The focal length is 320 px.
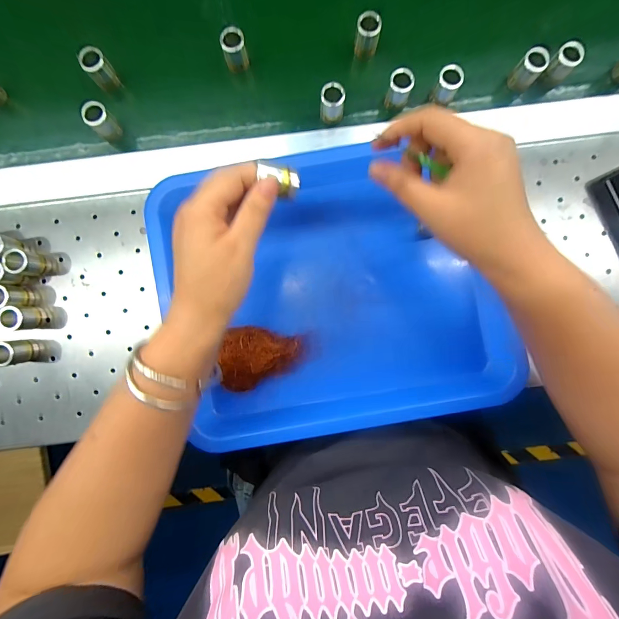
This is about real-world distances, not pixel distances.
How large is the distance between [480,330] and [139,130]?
408 millimetres

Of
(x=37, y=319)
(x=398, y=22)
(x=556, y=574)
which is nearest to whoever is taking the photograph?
(x=556, y=574)

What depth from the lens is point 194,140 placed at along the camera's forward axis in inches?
13.17

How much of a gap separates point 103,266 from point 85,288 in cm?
2.8

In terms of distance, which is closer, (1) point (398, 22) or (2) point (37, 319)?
(2) point (37, 319)

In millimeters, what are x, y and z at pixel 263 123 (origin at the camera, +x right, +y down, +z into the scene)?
(-48, -192, 334)

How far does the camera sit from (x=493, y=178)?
18.4 cm

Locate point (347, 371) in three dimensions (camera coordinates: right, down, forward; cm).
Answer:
(4.2, 6.9, 36.2)

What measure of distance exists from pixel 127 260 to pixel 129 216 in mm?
44

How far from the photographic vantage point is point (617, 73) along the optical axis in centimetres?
33.0

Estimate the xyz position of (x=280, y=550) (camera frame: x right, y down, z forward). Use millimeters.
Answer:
(-18, 148, 197)

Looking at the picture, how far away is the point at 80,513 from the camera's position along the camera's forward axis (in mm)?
215

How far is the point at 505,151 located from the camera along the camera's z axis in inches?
7.30

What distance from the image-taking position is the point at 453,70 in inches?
12.02

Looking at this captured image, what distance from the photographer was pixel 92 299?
32.4 cm

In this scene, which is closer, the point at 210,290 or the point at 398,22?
the point at 210,290

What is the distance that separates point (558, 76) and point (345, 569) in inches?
18.40

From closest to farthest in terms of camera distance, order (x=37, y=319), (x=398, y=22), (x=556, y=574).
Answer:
(x=556, y=574), (x=37, y=319), (x=398, y=22)

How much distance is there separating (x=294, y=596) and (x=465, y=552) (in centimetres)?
10.2

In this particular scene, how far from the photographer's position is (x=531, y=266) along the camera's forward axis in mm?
203

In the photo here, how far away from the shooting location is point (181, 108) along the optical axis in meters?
0.338

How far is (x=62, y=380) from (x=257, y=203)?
279 mm

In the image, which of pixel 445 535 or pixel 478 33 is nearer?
pixel 445 535
